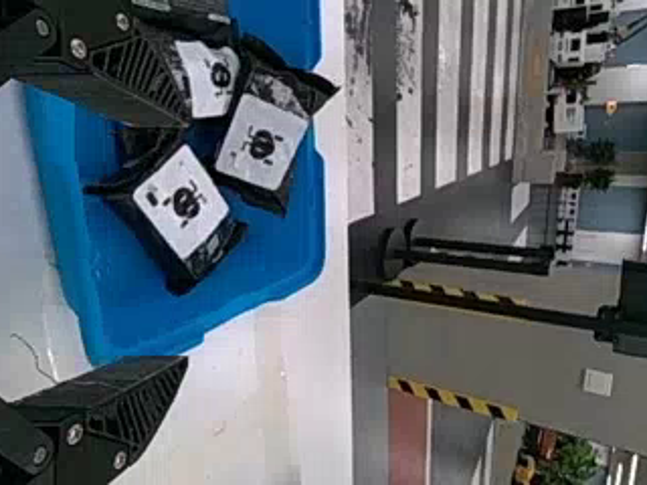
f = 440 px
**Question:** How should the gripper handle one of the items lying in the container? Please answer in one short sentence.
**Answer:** It should grasp the item gently, as the soft packaging could be crushed or torn.

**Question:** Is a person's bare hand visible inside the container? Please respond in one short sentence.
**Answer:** No, no bare hand is visible inside the container.

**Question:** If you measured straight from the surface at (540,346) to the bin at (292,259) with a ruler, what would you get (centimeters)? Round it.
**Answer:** around 223 centimetres

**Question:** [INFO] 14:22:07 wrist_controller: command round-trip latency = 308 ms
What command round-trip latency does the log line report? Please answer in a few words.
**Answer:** 308 ms

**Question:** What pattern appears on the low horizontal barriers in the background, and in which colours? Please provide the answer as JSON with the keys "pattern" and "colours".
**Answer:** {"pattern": "diagonal stripes", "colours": ["yellow", "black"]}

